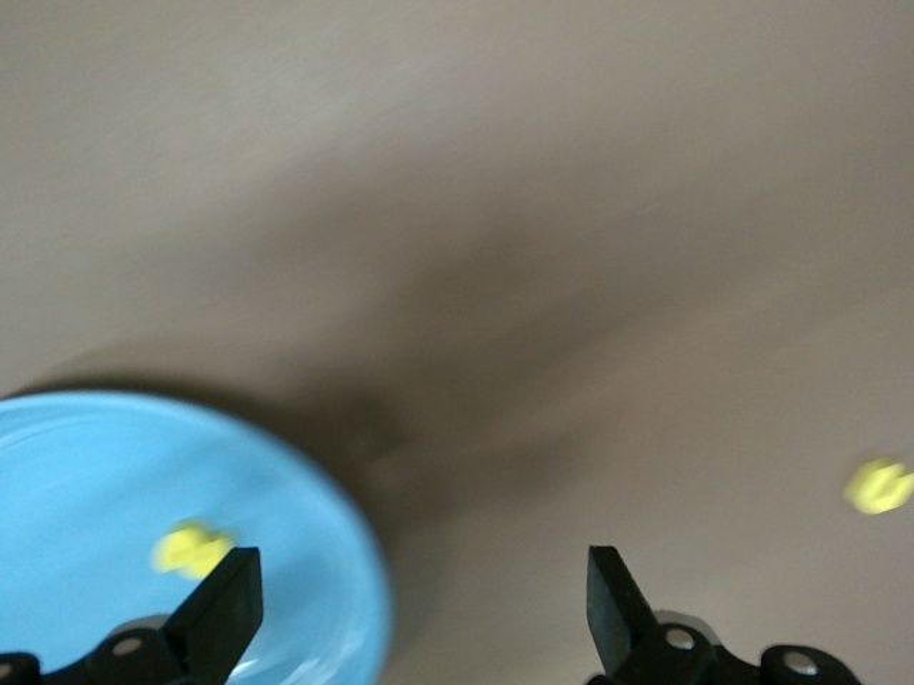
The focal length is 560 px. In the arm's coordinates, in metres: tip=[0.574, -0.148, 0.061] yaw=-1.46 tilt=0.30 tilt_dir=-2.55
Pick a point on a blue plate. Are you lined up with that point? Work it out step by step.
Blue plate: at (103, 470)
Where the gripper would land: (411, 441)
Gap right in the image ≈ -0.117 m
Gap up in the image ≈ 0.003 m
Image right, in the arm's axes = (cos(yaw), sin(yaw)) = (cos(-1.46), sin(-1.46)) = (0.111, -0.994)
Image up, in the arm's axes = (-sin(yaw), cos(yaw)) = (0.994, 0.111)
Move = gap right × image right + gap up × image up = -0.117 × (0.111, -0.994) + 0.003 × (0.994, 0.111) = (-0.010, 0.117) m
Goal = tip + move = (0.574, -0.148) + (-0.010, 0.117) = (0.564, -0.031) m
Length of the move = √((-0.010)² + 0.117²) = 0.117 m
Lined up (within 0.02 m)? 0.117 ≥ 0.02, so no
